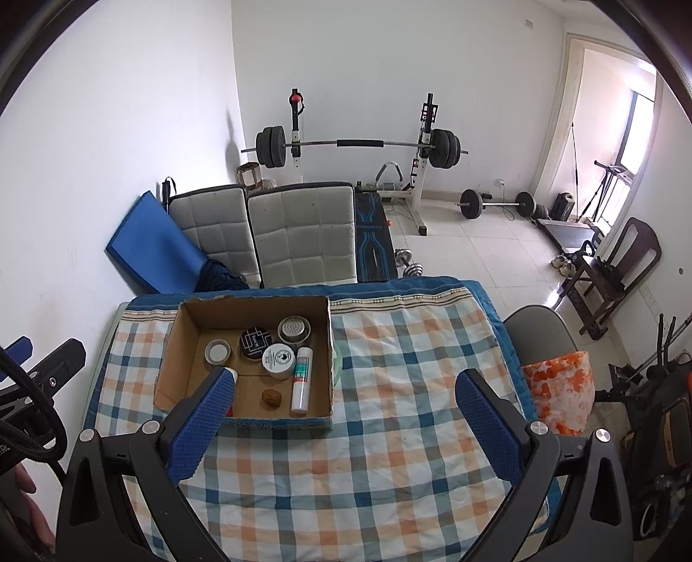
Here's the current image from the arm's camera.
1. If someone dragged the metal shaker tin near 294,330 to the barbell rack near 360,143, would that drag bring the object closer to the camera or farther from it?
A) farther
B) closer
A
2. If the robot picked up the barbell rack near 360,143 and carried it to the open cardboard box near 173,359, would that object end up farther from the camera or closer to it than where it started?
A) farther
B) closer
B
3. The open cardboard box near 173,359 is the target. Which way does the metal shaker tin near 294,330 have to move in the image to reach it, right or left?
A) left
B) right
A
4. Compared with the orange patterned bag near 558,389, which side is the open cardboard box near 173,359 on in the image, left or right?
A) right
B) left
B
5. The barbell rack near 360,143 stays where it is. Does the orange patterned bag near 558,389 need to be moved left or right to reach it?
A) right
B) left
B
